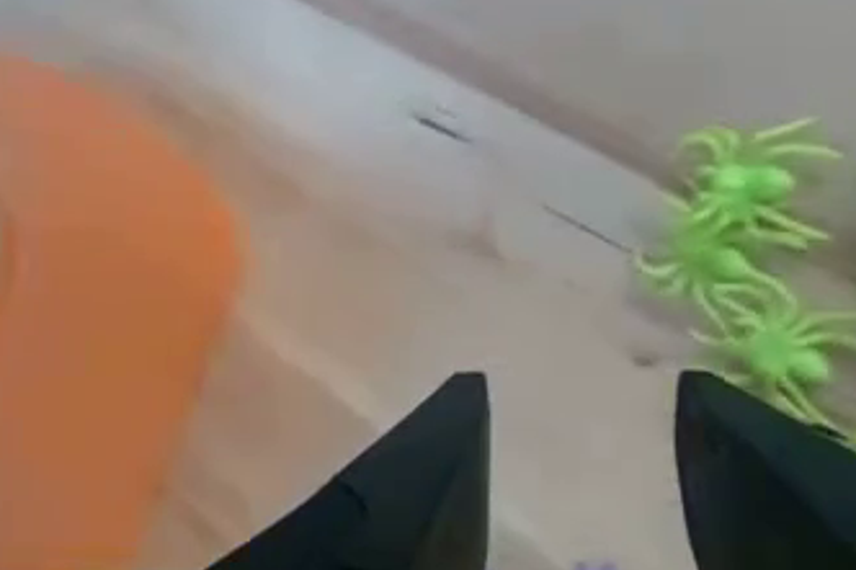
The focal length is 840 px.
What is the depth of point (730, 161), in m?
0.163
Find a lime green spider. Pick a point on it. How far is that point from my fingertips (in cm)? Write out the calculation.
Where the fingertips would meet: at (594, 406), depth ~ 10.9 cm
Lime green spider: at (700, 266), depth ~ 16.8 cm
Forward = object depth - fingertip depth = 16.8 - 10.9 = 5.9 cm
Right of the fingertips ~ 2.7 cm
Down from the fingertips ~ -1.8 cm
Distance = sqrt(forward**2 + right**2 + down**2) = sqrt(5.9**2 + 2.7**2 + (-1.8)**2) = 6.7 cm
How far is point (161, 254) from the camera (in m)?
0.207
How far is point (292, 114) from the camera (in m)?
0.222
